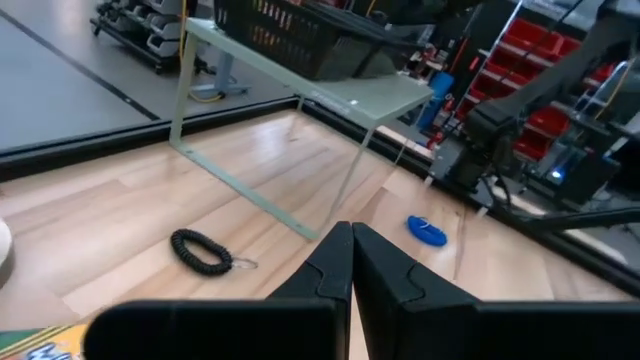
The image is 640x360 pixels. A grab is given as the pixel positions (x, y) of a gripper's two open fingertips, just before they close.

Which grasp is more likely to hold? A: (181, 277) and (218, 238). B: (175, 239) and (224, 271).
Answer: A

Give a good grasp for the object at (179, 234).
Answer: [[177, 274], [218, 238]]

